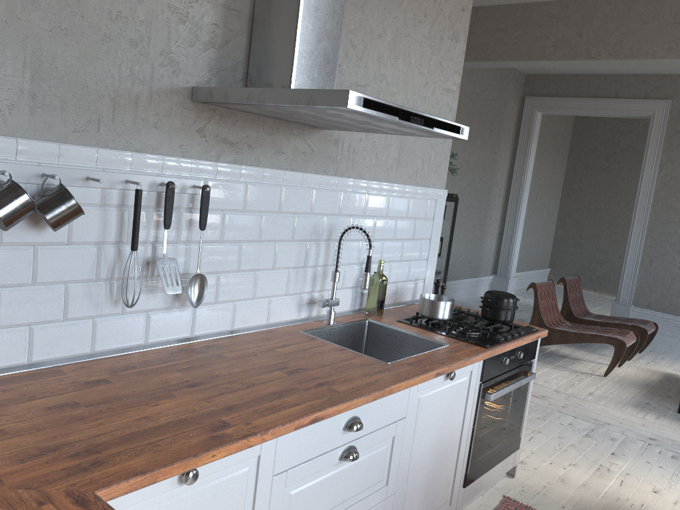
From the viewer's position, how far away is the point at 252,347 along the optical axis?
2.19 m

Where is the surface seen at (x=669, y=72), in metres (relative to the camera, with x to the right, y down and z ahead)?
(3.81, -2.29, 7.37)

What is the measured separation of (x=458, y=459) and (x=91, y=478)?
175cm

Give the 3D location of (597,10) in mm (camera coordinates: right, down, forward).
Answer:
(1997, -2102, 5065)

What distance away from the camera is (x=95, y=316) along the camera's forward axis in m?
1.88

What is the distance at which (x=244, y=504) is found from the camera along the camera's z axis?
1558mm

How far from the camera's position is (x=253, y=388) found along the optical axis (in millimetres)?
1794

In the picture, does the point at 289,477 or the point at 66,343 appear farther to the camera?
the point at 66,343

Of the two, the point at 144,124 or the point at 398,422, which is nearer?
the point at 144,124

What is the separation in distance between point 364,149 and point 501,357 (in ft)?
3.89

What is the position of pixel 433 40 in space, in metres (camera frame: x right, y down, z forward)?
(0.37, -1.15, 3.16)

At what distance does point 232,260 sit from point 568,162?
31.0ft

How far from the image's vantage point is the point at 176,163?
2.01m

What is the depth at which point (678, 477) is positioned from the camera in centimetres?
352

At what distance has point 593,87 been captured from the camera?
803cm

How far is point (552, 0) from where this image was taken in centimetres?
530

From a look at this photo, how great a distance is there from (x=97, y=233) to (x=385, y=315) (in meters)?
1.52

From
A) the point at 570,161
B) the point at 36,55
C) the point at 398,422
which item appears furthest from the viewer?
the point at 570,161

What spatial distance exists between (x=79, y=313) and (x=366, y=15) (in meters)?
1.79

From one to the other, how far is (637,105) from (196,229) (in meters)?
7.19

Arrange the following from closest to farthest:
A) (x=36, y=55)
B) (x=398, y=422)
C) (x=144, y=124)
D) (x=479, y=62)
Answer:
(x=36, y=55)
(x=144, y=124)
(x=398, y=422)
(x=479, y=62)

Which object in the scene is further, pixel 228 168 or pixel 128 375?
pixel 228 168

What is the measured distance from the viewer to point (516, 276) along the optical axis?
9.03 meters
